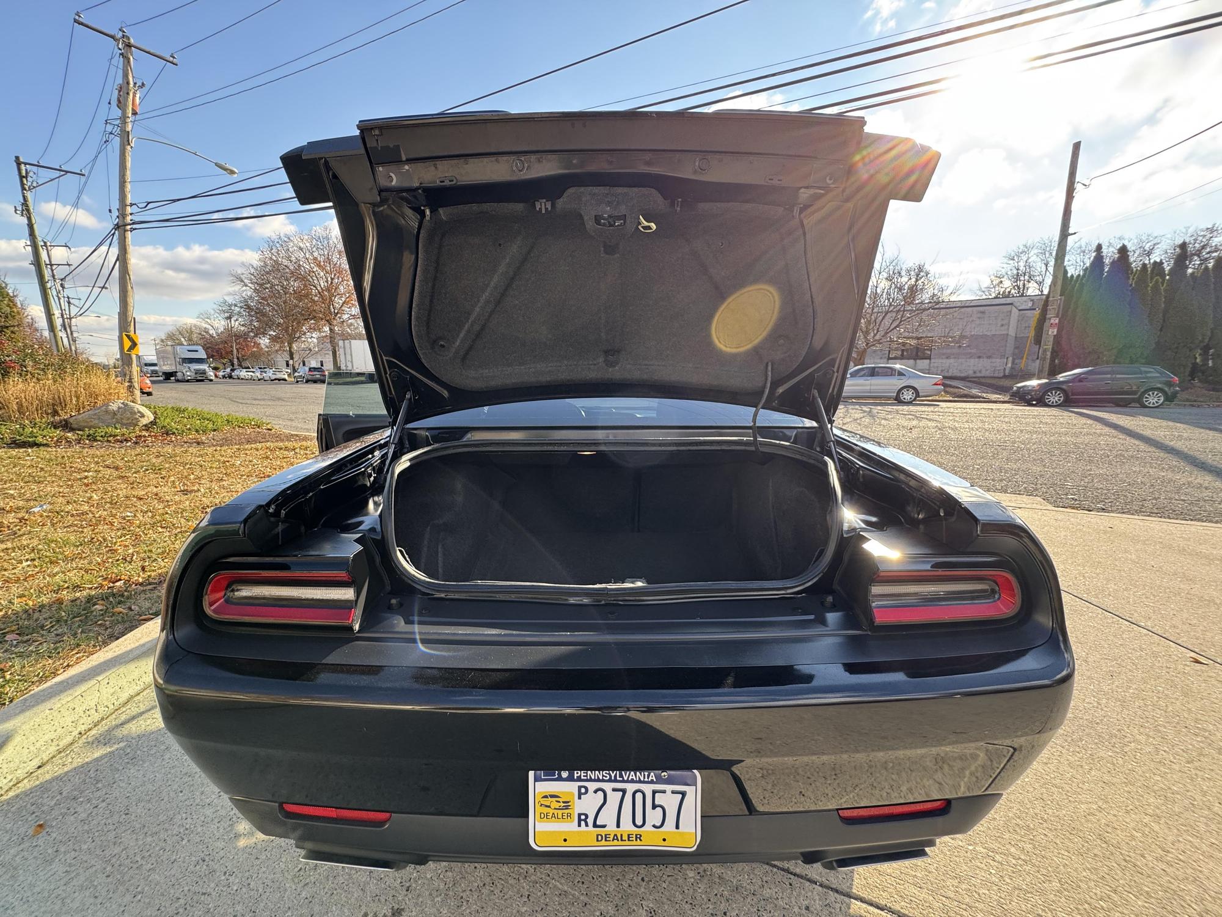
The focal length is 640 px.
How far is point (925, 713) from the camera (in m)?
1.165
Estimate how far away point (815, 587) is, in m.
1.420
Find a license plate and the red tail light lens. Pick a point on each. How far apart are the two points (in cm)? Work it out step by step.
License plate: at (614, 809), depth ~ 116.3 cm
Red tail light lens: at (281, 596), depth ~ 126.3 cm
Offset across the image ~ 74.8 cm
Depth offset = 126.3 - 116.3 = 10.0 cm
Distance = sqrt(offset across the image**2 + depth offset**2) = sqrt(74.8**2 + 10.0**2) = 75.5 cm
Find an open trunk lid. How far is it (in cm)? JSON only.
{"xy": [608, 253], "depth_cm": 176.1}
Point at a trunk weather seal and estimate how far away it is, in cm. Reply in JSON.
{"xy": [611, 589], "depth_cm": 137.9}
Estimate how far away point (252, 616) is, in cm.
125.5
